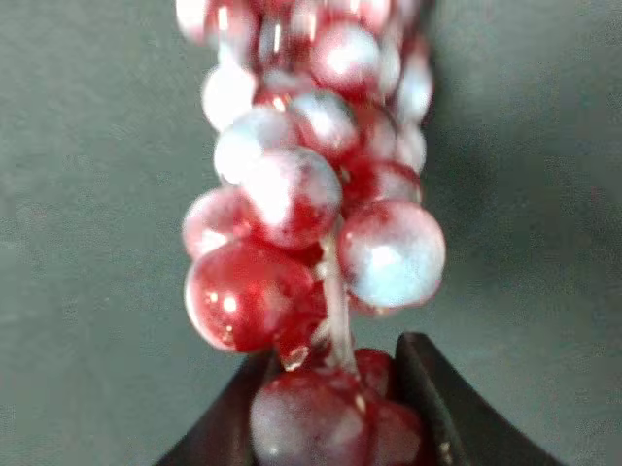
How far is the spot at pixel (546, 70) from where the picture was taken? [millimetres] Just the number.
258
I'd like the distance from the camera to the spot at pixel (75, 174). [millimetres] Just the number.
254
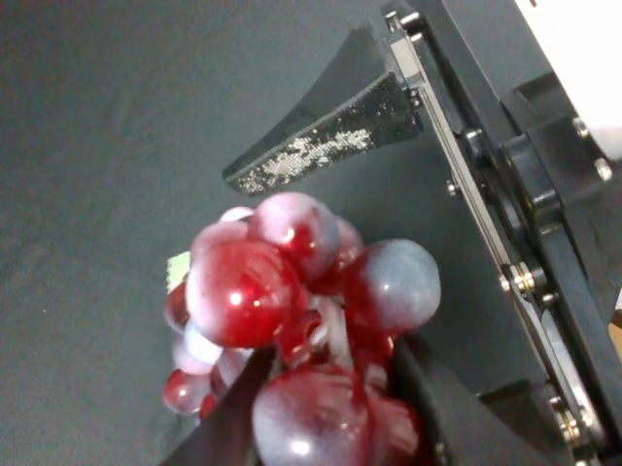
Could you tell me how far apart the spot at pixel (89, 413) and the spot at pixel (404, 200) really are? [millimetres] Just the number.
280
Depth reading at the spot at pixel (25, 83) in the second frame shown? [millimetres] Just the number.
447
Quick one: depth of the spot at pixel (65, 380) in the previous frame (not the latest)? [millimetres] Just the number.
285
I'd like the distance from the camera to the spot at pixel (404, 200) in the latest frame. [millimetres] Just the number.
484
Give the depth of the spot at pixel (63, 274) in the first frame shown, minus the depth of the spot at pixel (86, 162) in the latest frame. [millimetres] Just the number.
-169
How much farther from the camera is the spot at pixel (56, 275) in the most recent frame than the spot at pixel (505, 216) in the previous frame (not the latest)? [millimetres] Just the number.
130
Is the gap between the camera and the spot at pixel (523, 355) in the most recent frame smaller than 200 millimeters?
no
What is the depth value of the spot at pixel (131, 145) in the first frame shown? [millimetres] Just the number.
253
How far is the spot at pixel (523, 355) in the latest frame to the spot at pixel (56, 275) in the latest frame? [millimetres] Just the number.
349
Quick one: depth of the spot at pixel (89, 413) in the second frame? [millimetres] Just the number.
386
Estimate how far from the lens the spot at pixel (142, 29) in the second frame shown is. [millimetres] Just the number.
484
